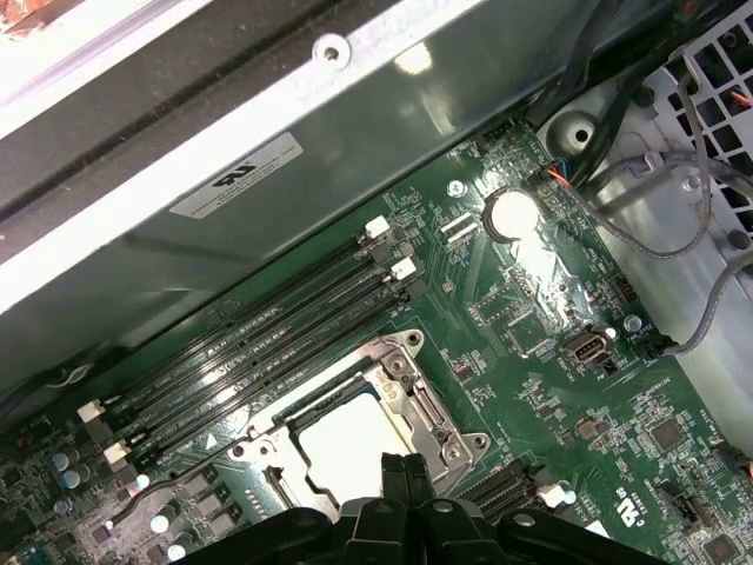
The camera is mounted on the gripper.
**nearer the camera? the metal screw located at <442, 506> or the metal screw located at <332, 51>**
The metal screw located at <332, 51>.

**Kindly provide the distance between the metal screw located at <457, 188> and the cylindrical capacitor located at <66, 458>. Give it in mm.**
Roughly 210 millimetres.

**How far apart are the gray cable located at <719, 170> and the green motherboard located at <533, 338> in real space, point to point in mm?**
Roughly 110 millimetres.

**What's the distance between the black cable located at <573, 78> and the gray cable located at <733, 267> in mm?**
Roughly 83 millimetres.

